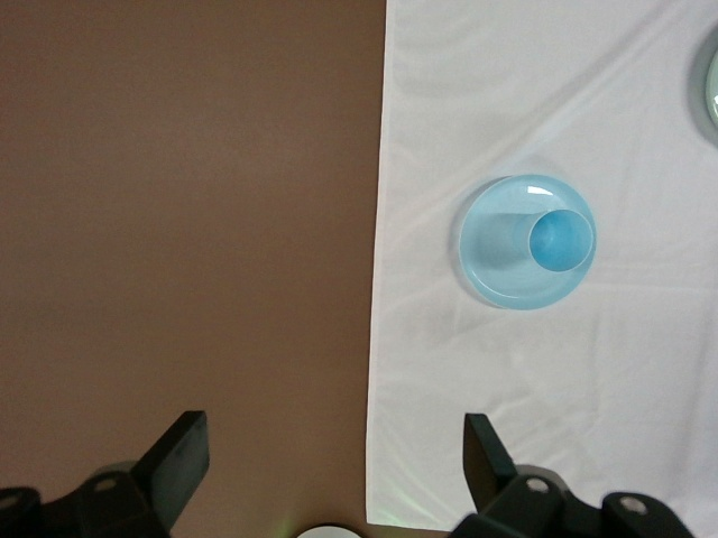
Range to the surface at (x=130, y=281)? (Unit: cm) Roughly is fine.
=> Approx. 62 centimetres
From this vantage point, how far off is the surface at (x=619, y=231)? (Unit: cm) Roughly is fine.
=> Approx. 59 centimetres
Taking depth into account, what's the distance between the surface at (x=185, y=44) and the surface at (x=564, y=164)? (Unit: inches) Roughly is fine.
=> Approx. 21 inches
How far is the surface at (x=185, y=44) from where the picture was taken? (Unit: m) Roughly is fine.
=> Approx. 0.56 metres
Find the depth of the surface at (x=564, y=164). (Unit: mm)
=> Approx. 578 millimetres
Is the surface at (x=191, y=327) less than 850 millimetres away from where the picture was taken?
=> Yes
